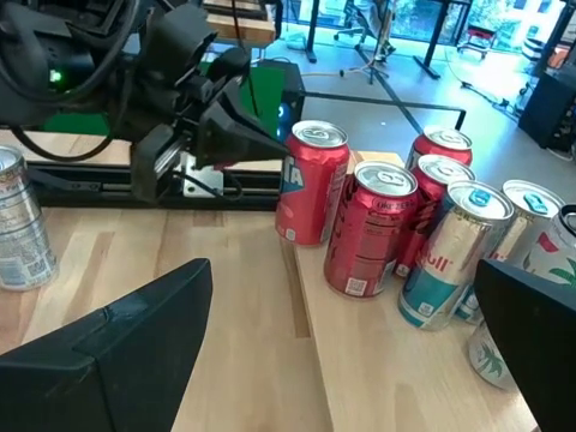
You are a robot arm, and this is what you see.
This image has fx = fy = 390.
Give the depth of the Coca-Cola can at x=376, y=208 relative to the camera. (in m)
=> 0.311 m
To pick up the Coca-Cola can at x=376, y=208, how wide is it across? (in m)
=> 0.055 m
I need the length of the Coca-Cola can at x=376, y=208. (in m)
=> 0.125 m
So how far away from us is the Coke Zero can at x=437, y=169 in this picture? (in m)
=> 0.351 m
Kindly provide the distance between the Coke Zero can at x=437, y=169 and the Coca-Cola can at x=376, y=208. (in m)
=> 0.081 m
